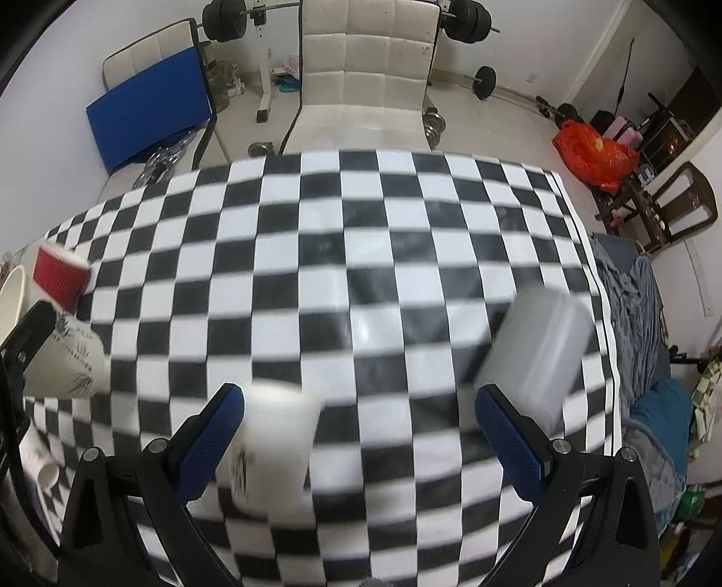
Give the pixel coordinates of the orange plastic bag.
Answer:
(596, 154)

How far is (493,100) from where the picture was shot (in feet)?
5.115

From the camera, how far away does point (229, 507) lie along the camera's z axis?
0.560ft

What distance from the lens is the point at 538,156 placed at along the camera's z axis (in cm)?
138.5

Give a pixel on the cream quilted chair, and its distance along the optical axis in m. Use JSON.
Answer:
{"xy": [366, 68], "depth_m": 0.613}

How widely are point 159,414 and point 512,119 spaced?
2.386 m

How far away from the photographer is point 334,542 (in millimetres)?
170

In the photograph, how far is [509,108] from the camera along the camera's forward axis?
155.6cm

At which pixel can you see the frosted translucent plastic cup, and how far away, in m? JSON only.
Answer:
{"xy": [535, 357], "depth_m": 0.165}

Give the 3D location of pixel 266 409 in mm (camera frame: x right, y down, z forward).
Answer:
(-70, 78, 194)

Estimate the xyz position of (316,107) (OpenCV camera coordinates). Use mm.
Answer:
(-134, -626, 710)

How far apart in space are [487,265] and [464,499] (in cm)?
22.1

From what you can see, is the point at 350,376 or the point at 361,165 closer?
the point at 350,376

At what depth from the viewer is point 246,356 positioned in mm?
211

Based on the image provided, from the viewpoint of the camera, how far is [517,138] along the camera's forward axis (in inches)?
55.68

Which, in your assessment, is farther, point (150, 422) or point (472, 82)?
point (472, 82)

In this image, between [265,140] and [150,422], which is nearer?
[150,422]

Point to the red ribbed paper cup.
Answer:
(60, 278)

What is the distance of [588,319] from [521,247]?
0.130m

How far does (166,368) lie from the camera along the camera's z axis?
0.200 m
